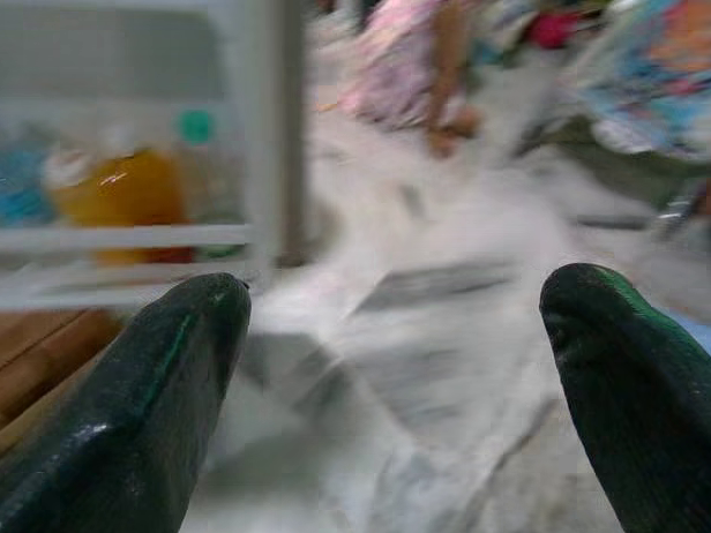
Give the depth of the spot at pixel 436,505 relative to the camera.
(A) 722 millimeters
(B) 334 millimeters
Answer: (A)
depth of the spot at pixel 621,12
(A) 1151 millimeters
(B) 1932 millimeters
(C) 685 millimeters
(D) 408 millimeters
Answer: (A)
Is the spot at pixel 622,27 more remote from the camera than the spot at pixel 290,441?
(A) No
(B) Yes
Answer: (B)
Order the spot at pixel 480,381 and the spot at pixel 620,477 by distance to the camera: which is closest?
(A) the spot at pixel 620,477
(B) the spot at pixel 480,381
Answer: (A)
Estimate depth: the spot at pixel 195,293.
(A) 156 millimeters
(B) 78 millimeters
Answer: (B)
